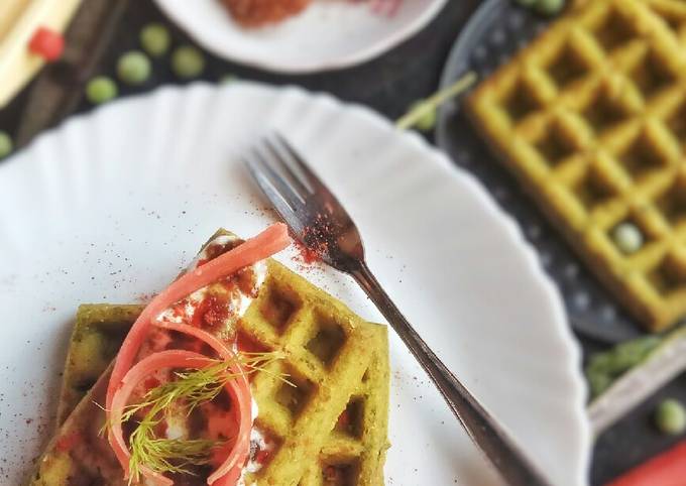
closer: the dill sprig located at (x=184, y=403) or the point at (x=504, y=361) - the dill sprig located at (x=184, y=403)
measured depth of the pickled onion ribbon located at (x=148, y=318) - 16.4 inches
camera range to the point at (x=160, y=46) - 21.5 inches
the point at (x=453, y=141) camera depth - 21.5 inches
the point at (x=618, y=26) camera depth - 21.4 inches
